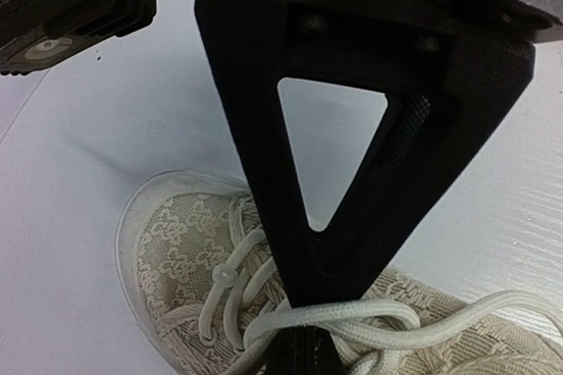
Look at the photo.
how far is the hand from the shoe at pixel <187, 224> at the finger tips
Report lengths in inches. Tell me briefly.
The gap from the gripper tips to the shoe at pixel <187, 224> is around 3.3 in.
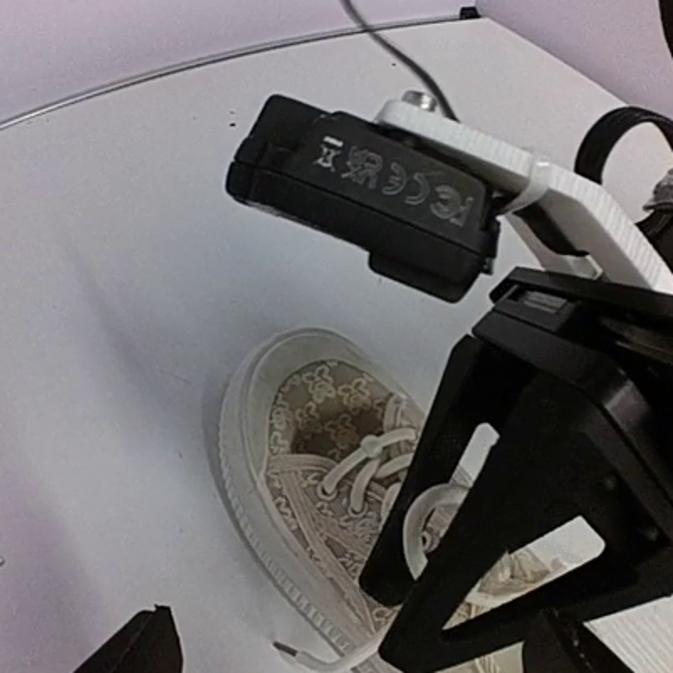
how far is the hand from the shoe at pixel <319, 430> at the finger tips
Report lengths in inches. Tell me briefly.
The gap from the gripper tips to the shoe at pixel <319, 430> is around 6.5 in.
